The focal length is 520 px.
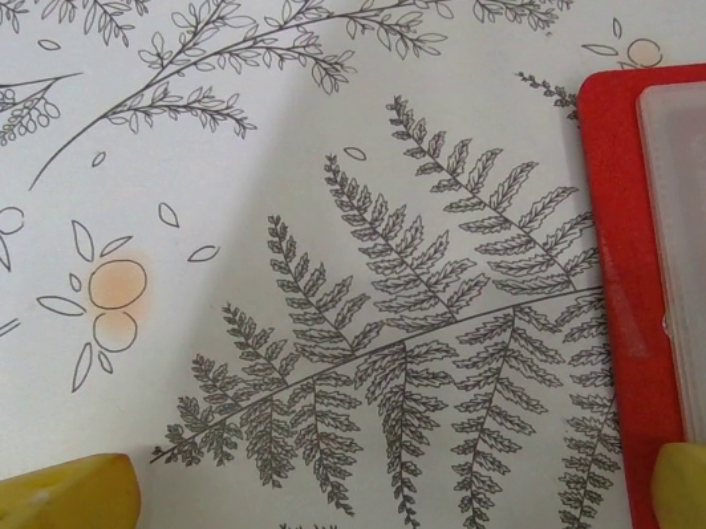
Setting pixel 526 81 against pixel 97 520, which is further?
pixel 526 81

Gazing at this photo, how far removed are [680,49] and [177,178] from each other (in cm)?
11.5

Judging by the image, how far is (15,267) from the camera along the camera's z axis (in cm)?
11.7

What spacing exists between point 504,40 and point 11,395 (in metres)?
0.13

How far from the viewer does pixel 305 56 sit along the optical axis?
12.2 cm

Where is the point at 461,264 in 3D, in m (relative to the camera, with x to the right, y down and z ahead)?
(0.022, 0.000, 0.106)

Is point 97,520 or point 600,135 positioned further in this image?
point 600,135

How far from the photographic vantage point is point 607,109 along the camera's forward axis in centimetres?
10.6

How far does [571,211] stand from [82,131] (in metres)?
0.11

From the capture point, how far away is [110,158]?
4.75 inches

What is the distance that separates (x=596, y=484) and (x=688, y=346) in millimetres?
31

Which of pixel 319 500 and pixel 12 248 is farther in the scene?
pixel 12 248

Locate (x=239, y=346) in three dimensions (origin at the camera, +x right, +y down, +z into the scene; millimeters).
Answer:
(-23, 17, 107)

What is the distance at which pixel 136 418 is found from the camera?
0.11 metres

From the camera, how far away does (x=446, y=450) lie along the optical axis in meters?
0.10

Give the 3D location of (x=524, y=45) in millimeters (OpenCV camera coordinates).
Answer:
(39, -49, 116)

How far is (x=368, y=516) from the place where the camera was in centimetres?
9.6

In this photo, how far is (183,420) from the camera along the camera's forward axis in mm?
105

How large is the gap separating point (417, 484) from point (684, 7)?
0.12 m

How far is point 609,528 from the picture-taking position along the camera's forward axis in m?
0.09

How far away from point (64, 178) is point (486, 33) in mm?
101
